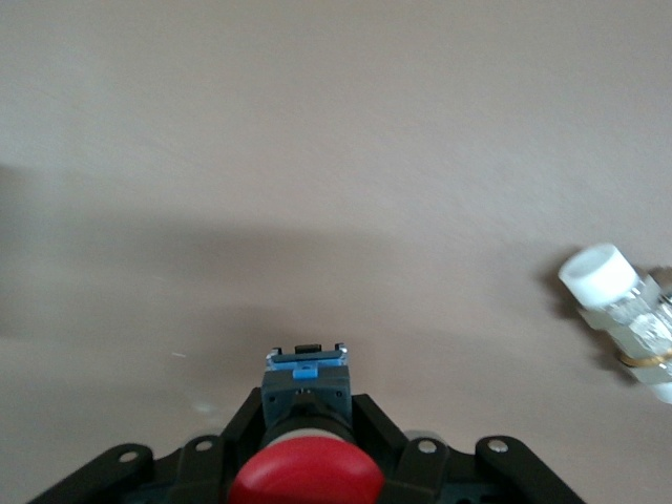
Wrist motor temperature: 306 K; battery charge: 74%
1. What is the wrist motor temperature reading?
306 K
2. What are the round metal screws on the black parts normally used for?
holding parts together
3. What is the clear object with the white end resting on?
a plain, pale surface
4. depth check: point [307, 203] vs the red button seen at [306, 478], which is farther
Point [307, 203].
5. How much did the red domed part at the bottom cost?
I can't tell its price from a photo.
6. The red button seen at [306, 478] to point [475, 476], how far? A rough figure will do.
42 millimetres.
